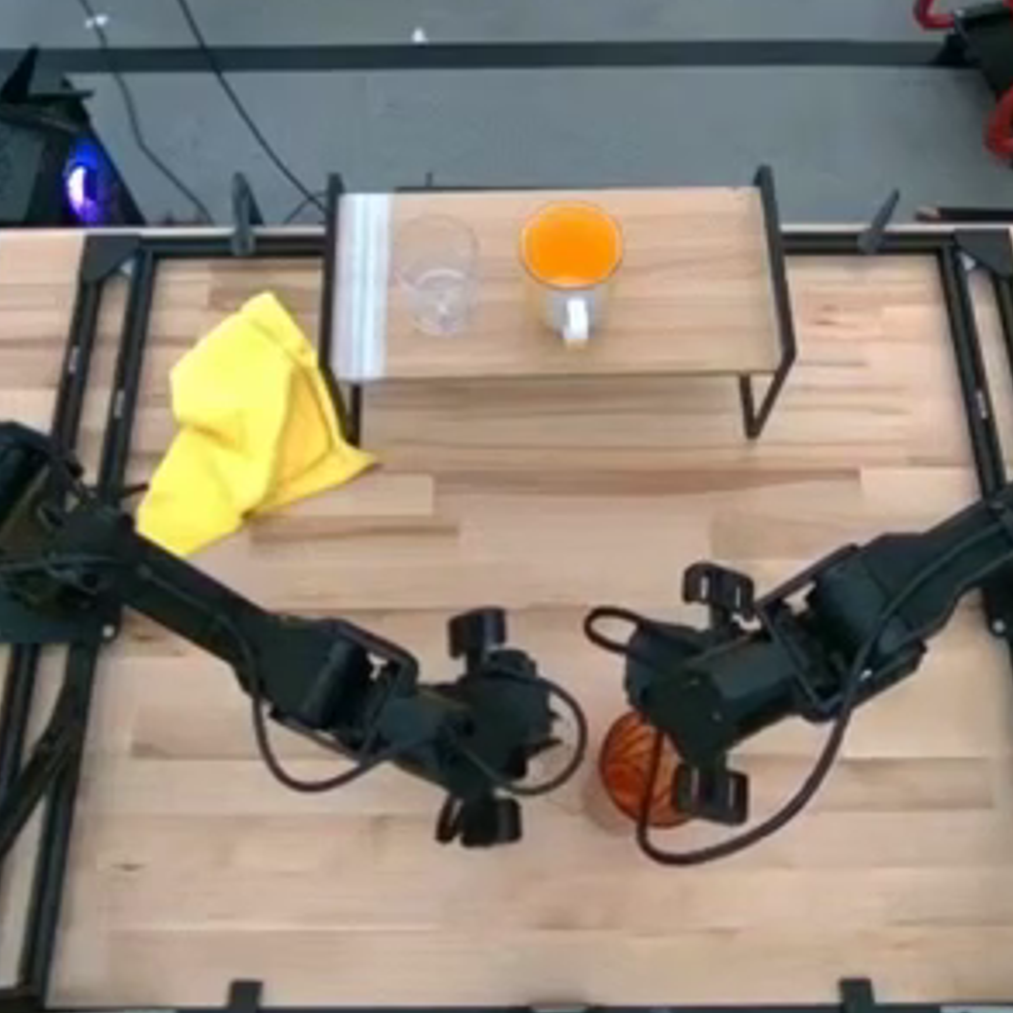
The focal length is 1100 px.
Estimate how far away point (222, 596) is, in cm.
71.0
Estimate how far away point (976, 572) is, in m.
0.635
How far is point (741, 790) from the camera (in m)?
0.751
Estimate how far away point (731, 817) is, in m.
0.741
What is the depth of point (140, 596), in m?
0.676
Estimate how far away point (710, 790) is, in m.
0.740
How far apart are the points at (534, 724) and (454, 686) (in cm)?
7.1
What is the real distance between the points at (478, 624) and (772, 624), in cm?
28.9
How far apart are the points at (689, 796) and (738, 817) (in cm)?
3.8
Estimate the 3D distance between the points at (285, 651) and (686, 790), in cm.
28.3
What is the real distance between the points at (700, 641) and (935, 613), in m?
0.174
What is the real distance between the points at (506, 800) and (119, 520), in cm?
35.6
